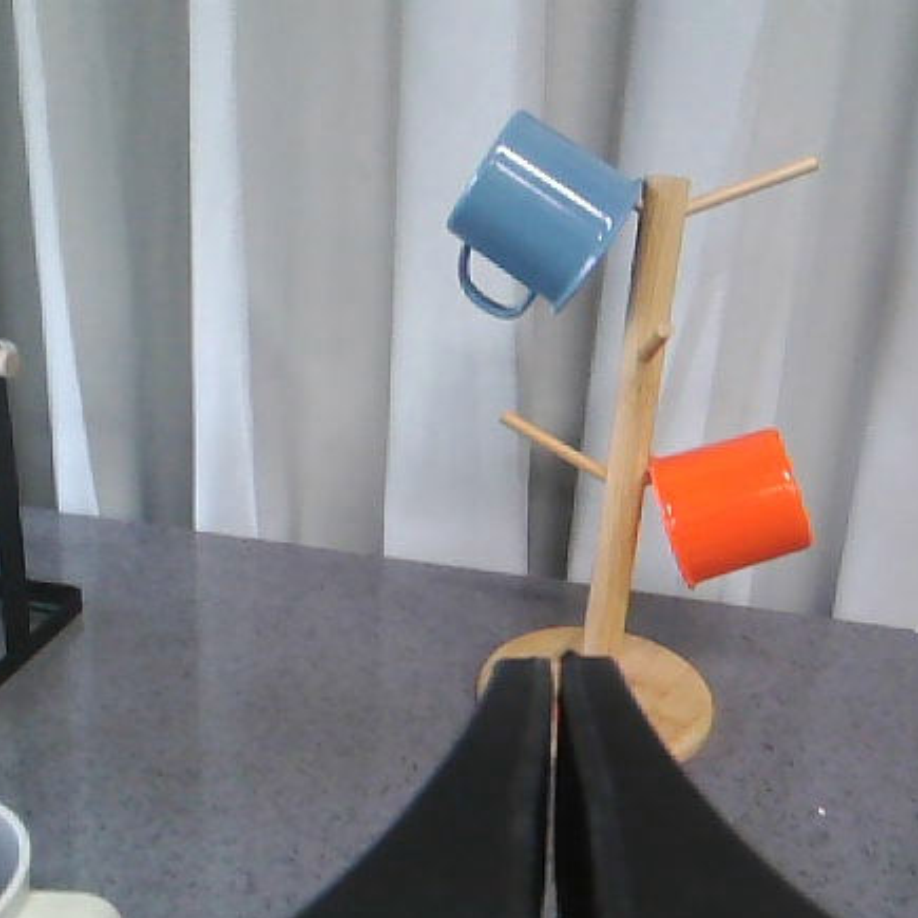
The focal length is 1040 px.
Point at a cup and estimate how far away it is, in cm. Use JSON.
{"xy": [545, 205], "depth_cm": 46.6}
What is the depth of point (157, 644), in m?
0.597
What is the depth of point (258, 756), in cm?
51.4
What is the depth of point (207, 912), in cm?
42.2
